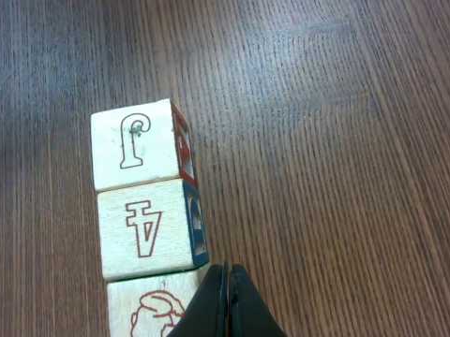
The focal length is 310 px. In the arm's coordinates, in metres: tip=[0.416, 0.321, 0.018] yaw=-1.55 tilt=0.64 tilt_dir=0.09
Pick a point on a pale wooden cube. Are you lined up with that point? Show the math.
Pale wooden cube: at (140, 132)
Going straight down, the gripper lands at: (231, 269)
Offset right in the image ≈ -0.031 m
Offset up in the image ≈ 0.049 m
Image right, in the arm's axes = (cos(yaw), sin(yaw)) = (cos(-1.55), sin(-1.55)) = (0.021, -1.000)
Image up, in the arm's axes = (-sin(yaw), cos(yaw)) = (1.000, 0.021)
Move = offset right × image right + offset up × image up = -0.031 × (0.021, -1.000) + 0.049 × (1.000, 0.021) = (0.048, 0.032) m
New position = tip + move = (0.416, 0.321) + (0.048, 0.032) = (0.464, 0.353) m
Length of the move = √(0.048² + 0.032²) = 0.058 m
Lined up (within 0.02 m)? 0.058 ≥ 0.02, so no
